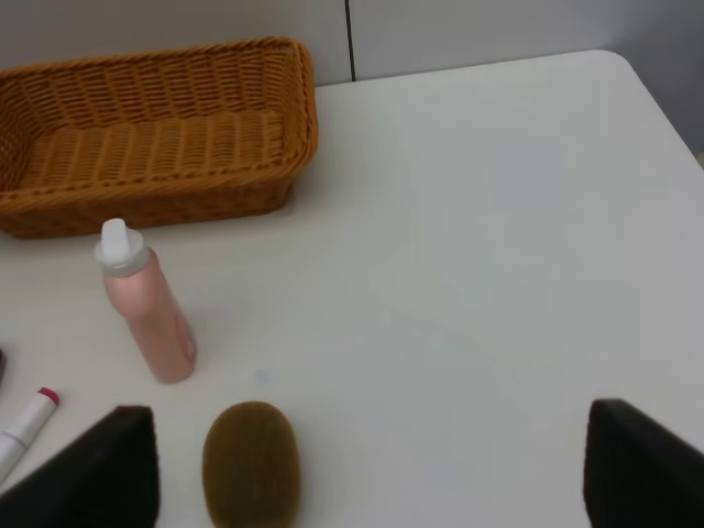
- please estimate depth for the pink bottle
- Roughly 14.7 inches from the viewpoint.
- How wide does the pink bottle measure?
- My estimate is 1.3 inches.
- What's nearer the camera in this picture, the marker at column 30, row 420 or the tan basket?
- Looks like the marker.
